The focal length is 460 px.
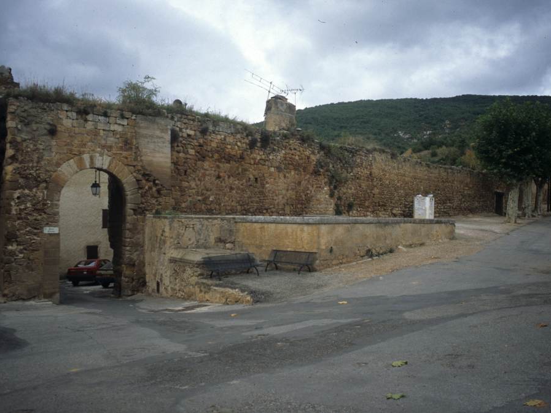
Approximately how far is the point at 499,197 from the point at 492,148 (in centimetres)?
1159

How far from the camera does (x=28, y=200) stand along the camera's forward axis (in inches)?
436

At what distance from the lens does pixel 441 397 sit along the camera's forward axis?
366 cm

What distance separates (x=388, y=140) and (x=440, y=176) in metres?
29.5

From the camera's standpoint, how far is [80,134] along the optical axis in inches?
471

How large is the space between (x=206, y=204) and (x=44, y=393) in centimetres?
1056

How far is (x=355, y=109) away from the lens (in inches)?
2765

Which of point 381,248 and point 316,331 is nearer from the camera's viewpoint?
point 316,331

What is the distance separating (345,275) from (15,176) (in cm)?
803

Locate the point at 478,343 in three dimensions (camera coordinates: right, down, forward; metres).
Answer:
(2.18, 1.47, 4.95)

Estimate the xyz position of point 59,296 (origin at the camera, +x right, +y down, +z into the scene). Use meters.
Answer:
(-5.36, 2.23, 11.62)

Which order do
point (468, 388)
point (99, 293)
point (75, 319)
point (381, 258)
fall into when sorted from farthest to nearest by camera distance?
point (99, 293) → point (381, 258) → point (75, 319) → point (468, 388)

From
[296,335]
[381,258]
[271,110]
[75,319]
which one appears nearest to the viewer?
[296,335]

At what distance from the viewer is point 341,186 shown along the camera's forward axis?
20030 mm

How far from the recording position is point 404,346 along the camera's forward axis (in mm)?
5120

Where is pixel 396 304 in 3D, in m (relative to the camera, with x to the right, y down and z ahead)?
(2.00, 1.62, 7.64)

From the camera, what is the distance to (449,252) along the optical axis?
1340 cm

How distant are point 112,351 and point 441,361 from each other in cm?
386

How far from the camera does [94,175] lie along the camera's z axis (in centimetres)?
2395

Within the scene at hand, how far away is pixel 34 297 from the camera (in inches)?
433

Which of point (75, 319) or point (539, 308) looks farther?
point (75, 319)

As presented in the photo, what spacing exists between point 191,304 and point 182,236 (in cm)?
214

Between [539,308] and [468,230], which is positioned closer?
[539,308]
